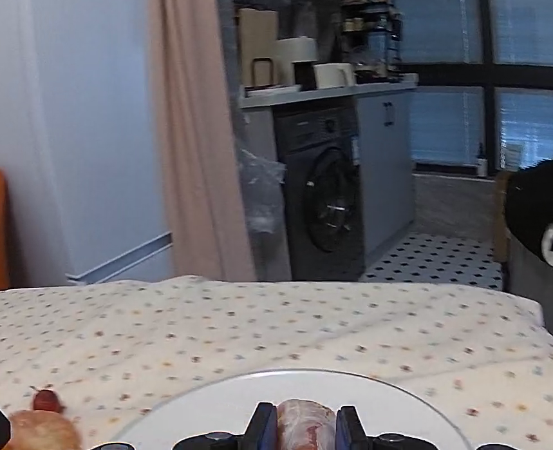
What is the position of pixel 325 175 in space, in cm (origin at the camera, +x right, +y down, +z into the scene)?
(19.6, -20.4, 193.9)

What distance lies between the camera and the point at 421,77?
2.671 m

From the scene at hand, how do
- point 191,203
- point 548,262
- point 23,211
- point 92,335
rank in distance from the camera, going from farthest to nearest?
point 191,203
point 23,211
point 548,262
point 92,335

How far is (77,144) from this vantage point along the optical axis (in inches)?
41.98

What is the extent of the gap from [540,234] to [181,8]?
3.550ft

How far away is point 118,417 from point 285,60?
1960 millimetres

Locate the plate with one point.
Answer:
(425, 409)

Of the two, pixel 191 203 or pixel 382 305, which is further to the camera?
pixel 191 203

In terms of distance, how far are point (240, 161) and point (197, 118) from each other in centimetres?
25.3

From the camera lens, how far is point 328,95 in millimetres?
1891

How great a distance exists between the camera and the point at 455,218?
2671mm

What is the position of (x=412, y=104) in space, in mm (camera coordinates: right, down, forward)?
(799, -738, 2747)

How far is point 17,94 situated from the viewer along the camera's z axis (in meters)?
1.009

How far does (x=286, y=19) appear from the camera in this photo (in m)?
2.516

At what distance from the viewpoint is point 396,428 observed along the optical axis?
9.79 inches

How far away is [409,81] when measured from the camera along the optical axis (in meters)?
2.609

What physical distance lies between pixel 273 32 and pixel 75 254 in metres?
1.148

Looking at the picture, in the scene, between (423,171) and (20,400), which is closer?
(20,400)
